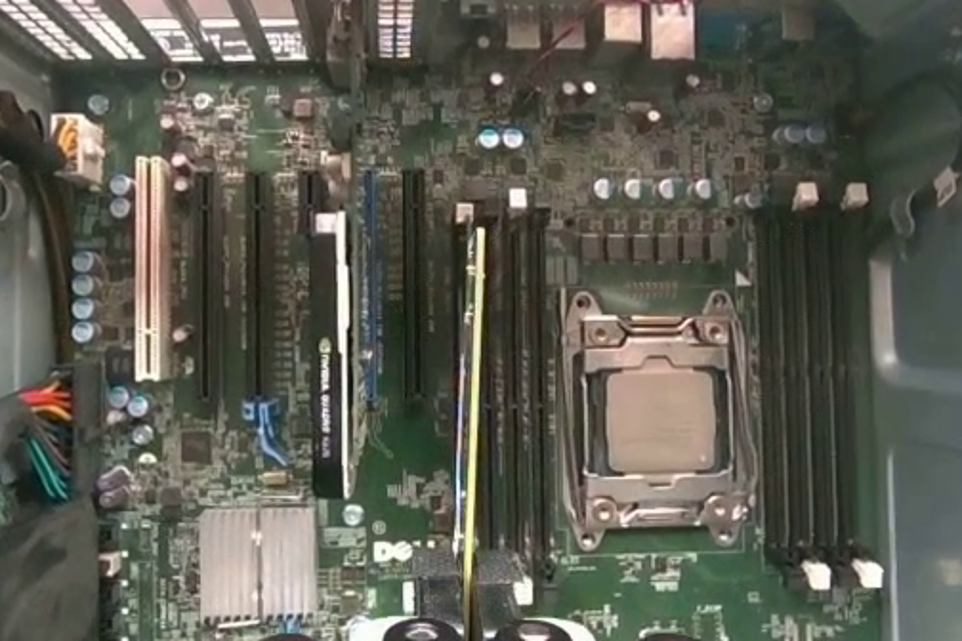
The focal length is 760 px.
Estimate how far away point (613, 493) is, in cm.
29.6
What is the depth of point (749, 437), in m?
0.300
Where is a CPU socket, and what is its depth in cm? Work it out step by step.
Location: (657, 439)
Endpoints: (658, 317), (658, 525)
Apparent span = 525 - 317 = 208 px
Real span ~ 8.2 cm
Depth = focal length * real span / apparent span = 760 * 8.2 / 208 = 30.0 cm
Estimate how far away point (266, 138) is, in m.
0.305
